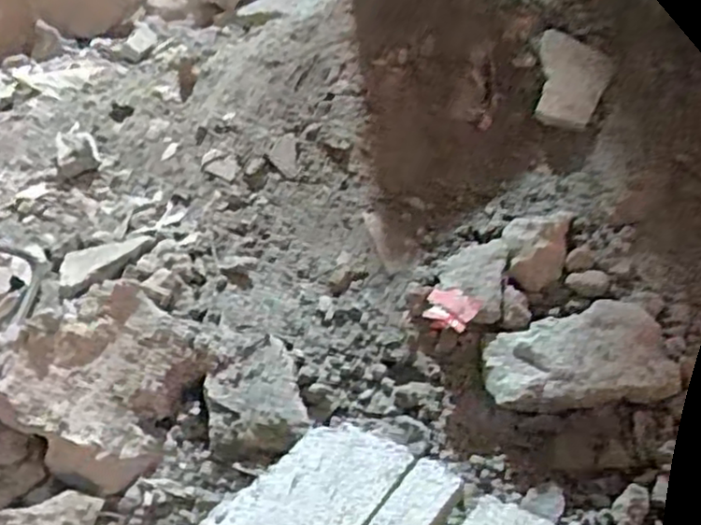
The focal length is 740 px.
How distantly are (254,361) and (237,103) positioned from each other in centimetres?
39.1

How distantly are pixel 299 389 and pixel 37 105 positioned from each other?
0.67 m

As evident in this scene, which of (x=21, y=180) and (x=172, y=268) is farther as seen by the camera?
(x=21, y=180)

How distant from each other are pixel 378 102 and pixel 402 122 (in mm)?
41

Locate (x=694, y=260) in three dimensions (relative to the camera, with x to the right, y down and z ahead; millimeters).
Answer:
(301, -2, 650)

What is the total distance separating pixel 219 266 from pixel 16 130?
18.48 inches

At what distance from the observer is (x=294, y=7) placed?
1247 millimetres

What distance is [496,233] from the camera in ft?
2.28

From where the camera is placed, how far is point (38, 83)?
1.11m

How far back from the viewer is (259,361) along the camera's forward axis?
648 mm

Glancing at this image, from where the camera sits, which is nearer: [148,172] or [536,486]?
[536,486]

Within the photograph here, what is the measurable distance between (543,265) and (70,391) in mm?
415

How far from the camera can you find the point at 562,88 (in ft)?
2.44

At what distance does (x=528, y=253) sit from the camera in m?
0.66

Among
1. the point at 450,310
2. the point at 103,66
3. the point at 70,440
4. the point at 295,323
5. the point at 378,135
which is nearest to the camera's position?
the point at 70,440

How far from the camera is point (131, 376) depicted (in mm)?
625

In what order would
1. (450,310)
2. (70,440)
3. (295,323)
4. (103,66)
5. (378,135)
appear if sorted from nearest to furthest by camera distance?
(70,440)
(450,310)
(295,323)
(378,135)
(103,66)

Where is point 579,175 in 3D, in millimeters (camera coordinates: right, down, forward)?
(224, -86, 730)

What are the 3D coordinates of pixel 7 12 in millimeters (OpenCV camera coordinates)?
(-552, -403, 1198)

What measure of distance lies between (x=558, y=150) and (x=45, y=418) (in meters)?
0.53

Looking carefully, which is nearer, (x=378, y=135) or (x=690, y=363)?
(x=690, y=363)

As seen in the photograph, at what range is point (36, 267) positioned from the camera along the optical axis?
0.78m

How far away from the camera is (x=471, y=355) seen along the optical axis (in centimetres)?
65.0
